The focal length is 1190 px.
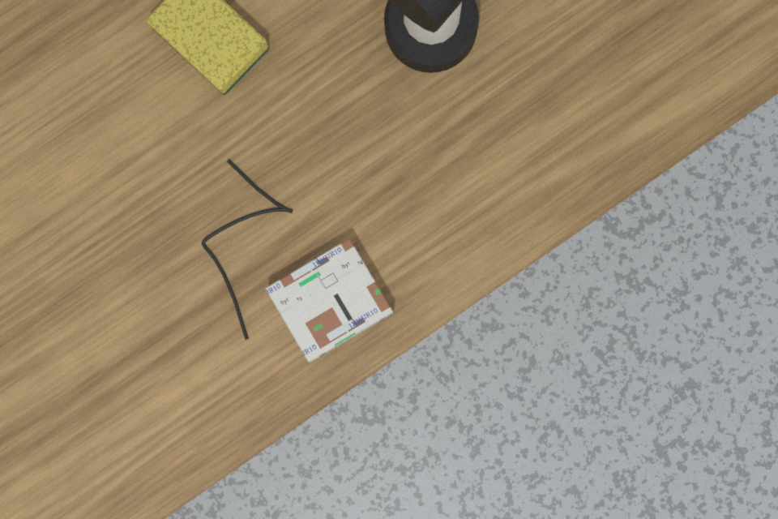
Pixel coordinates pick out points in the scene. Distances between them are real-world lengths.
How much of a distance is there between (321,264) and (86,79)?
0.272m

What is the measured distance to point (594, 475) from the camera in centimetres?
174.8

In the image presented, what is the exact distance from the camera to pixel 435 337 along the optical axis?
177.0 cm

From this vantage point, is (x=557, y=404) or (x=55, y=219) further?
(x=557, y=404)

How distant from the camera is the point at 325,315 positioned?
1006mm

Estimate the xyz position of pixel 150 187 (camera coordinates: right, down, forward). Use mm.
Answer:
(-210, -63, 1047)

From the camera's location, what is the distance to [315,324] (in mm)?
1005

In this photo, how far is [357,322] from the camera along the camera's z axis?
3.296 feet

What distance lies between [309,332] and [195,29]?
28.2 centimetres

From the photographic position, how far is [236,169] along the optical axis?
1044 millimetres

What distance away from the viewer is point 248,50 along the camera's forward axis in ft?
3.381

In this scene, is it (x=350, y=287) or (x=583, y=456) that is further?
(x=583, y=456)

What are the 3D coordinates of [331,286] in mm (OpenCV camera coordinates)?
(-49, 23, 1008)

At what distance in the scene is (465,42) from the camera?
40.06 inches

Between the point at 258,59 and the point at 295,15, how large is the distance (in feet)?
0.171

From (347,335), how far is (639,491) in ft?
2.912

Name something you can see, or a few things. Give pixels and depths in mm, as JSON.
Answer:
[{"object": "sponge", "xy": [210, 39], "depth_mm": 1032}]

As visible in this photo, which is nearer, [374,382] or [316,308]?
[316,308]
